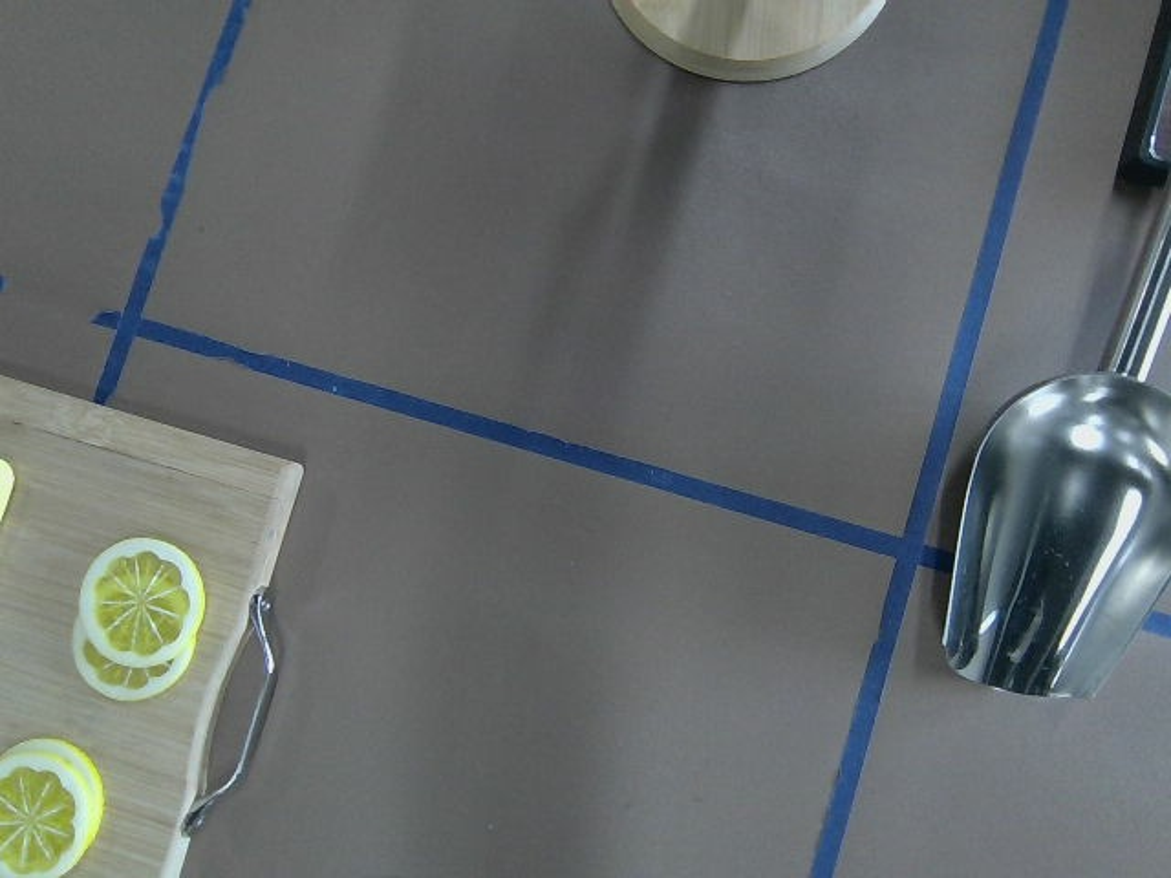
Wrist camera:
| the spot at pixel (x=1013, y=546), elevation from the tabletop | 1 in |
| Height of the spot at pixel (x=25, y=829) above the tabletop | 1 in |
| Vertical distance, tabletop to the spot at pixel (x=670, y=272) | 0 in |
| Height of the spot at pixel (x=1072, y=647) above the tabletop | 1 in |
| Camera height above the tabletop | 16 in |
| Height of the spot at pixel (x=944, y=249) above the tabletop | 0 in |
